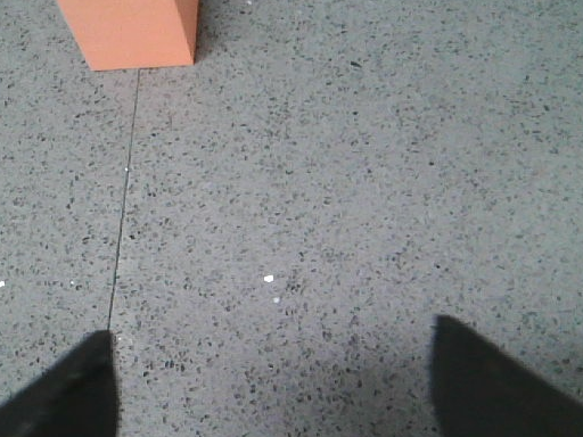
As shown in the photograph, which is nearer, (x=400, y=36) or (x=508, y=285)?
(x=508, y=285)

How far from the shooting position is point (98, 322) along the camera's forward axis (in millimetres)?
251

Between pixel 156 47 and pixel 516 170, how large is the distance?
0.651 ft

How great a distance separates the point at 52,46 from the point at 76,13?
6.0 centimetres

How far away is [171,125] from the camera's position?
11.83 inches

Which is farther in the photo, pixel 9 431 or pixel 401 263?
pixel 401 263

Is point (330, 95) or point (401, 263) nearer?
point (401, 263)

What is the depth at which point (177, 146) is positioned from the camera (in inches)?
11.56

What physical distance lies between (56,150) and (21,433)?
0.247 meters

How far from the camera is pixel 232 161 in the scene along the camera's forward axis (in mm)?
287

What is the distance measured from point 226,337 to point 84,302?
6.9 centimetres

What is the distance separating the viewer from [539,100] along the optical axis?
29.5 cm

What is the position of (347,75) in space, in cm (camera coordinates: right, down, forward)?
(3.1, -7.8, 30.9)

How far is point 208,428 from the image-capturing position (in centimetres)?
22.8

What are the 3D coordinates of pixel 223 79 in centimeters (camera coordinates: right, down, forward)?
(-3.8, -7.9, 31.4)

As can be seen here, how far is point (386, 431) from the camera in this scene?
0.739 ft

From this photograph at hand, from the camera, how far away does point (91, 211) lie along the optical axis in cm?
27.8

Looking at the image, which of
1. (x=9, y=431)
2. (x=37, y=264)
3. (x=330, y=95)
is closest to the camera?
(x=9, y=431)

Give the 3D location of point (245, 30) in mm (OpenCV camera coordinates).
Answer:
(-27, -111, 330)

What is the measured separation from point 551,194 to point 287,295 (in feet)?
0.433

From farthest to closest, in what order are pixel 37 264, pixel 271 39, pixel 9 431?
pixel 271 39 → pixel 37 264 → pixel 9 431

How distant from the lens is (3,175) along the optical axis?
0.290 meters

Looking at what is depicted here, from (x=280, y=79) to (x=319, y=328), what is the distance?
0.143 meters
